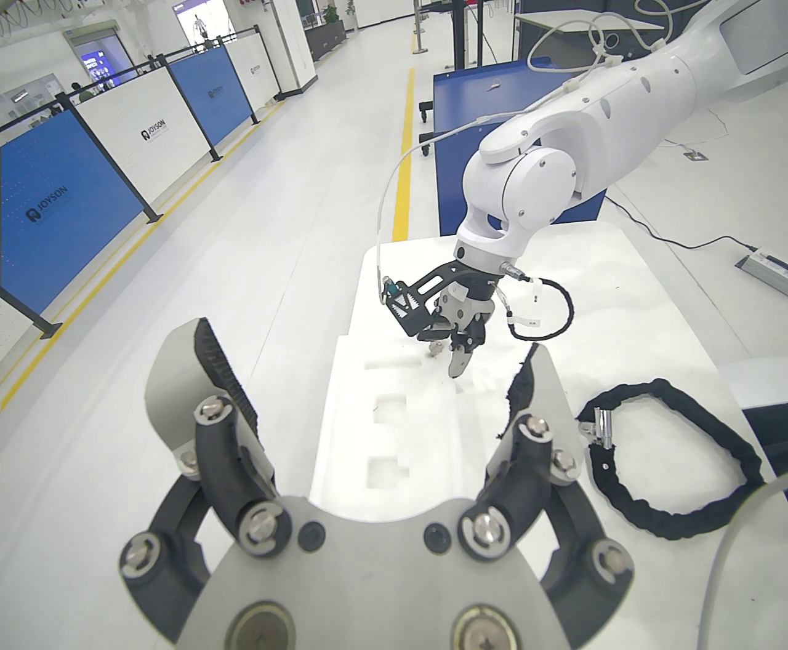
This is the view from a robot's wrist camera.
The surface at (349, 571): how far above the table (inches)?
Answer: 14.8 inches.
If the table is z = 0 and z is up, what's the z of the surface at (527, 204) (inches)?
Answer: 11.2 inches.
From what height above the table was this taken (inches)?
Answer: 17.4 inches.
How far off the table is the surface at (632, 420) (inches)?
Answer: 0.0 inches.
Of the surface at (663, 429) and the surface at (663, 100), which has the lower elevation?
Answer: The surface at (663, 429).
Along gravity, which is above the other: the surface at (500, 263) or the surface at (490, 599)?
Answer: The surface at (490, 599).
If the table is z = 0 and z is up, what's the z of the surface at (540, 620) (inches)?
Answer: 14.6 inches.
